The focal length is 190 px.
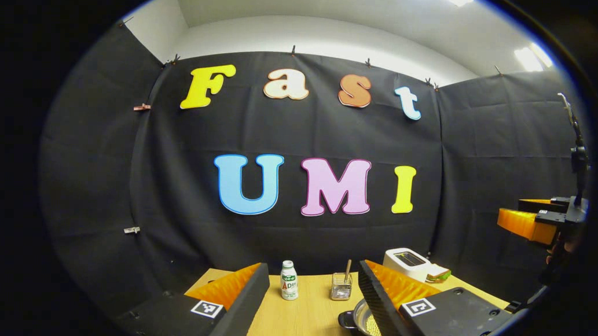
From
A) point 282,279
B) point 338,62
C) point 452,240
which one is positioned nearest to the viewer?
point 282,279

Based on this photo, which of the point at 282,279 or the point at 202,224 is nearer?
the point at 282,279

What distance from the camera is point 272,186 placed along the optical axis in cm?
85.6

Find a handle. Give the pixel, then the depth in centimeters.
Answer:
(347, 319), 33.8 centimeters

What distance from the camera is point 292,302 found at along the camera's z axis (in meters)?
0.514

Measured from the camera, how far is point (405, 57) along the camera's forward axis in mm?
1115

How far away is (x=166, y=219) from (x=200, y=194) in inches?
11.11

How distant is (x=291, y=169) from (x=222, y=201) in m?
0.378

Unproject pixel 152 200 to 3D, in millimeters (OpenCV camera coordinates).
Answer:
(-826, 187, 785)

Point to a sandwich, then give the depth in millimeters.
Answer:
(437,273), 471 millimeters

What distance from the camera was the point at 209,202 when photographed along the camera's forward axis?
819 millimetres

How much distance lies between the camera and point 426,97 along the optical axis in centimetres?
100.4

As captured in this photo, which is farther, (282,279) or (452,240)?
(452,240)

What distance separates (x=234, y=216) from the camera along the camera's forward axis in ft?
2.701

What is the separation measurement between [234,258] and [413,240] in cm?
100.1

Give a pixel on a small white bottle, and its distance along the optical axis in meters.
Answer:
(289,280), 0.535 meters

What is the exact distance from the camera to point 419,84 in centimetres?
102.5

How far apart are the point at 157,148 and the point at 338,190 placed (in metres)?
1.039

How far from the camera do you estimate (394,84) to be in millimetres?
996

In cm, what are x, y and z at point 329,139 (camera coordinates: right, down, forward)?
(15.1, -16.2, 90.7)

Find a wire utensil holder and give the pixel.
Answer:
(341, 286)
